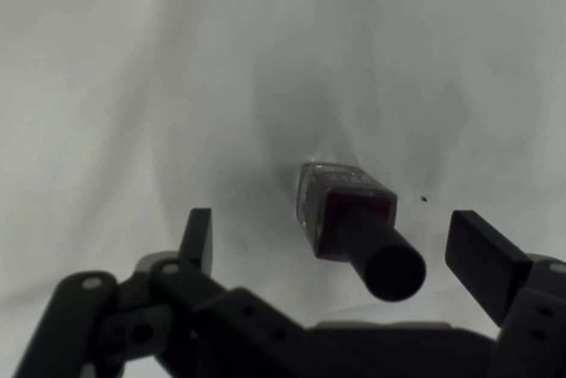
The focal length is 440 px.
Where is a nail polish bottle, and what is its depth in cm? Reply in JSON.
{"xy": [345, 215], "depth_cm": 15.1}
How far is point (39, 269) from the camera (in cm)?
20.1
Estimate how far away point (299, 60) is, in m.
0.19
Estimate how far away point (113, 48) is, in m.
0.18
